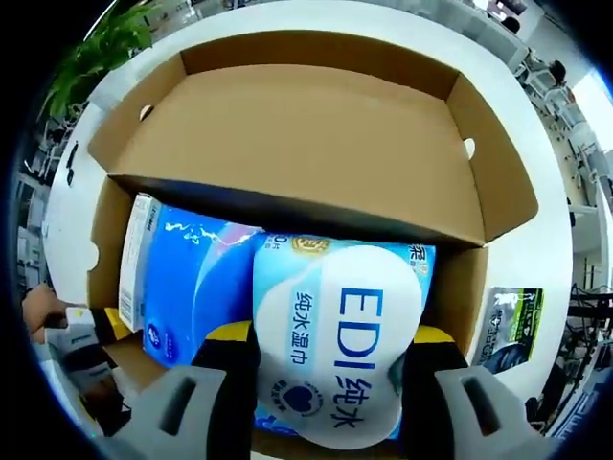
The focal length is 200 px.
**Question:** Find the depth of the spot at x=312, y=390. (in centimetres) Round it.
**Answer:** 7 centimetres.

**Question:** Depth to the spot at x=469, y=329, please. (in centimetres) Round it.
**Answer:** Around 7 centimetres.

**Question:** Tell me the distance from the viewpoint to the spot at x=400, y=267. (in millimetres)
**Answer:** 75 millimetres from the camera.

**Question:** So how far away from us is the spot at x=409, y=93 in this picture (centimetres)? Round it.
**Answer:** 13 centimetres, roughly.

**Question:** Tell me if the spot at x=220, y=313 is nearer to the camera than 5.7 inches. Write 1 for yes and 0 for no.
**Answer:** 1

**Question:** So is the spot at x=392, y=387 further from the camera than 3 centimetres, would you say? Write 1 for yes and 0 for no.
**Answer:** 1

